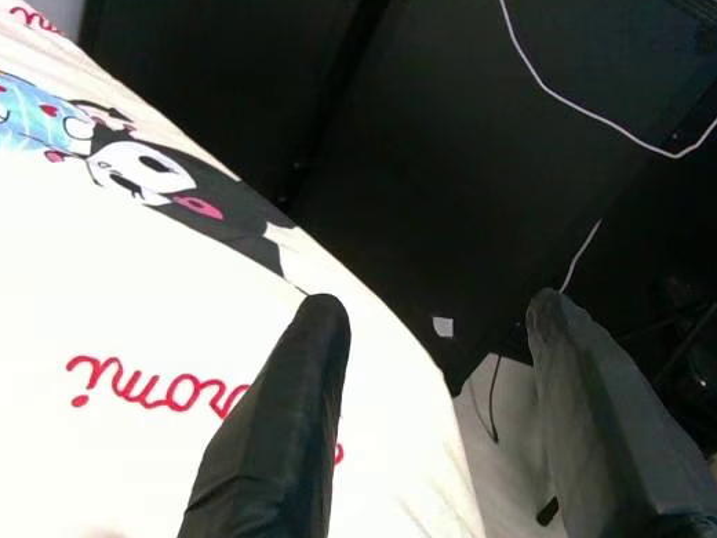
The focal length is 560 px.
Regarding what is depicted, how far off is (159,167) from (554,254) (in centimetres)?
62.9

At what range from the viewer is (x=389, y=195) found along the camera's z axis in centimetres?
92.8

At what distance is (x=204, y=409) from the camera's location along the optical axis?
27.4 cm

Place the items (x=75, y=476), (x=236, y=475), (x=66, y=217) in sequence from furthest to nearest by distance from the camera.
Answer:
(x=66, y=217) > (x=75, y=476) > (x=236, y=475)

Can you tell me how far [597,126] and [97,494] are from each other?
0.751m

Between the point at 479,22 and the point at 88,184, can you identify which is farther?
the point at 479,22

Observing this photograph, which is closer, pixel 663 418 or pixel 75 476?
pixel 663 418

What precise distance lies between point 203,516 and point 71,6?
1.112 m

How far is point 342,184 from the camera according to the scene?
956 mm

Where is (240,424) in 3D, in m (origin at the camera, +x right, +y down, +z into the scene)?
(-0.015, 0.020, 0.073)

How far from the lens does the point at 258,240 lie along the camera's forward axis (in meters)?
0.415

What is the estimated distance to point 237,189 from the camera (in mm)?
472

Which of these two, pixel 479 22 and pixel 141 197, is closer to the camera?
pixel 141 197

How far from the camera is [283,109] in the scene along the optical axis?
920mm

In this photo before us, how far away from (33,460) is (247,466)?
0.668 feet

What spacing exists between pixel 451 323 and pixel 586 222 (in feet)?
0.930

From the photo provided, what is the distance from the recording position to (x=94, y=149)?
0.397 metres

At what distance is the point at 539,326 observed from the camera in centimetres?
9.5

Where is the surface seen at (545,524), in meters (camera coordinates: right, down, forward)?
(0.337, 0.461, 1.005)

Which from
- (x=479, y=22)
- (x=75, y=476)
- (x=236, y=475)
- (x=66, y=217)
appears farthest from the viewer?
(x=479, y=22)

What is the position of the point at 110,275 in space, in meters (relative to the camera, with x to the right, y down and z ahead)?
(-0.134, 0.003, 0.312)

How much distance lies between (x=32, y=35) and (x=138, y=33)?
48.5cm

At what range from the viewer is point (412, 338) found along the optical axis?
0.460 meters
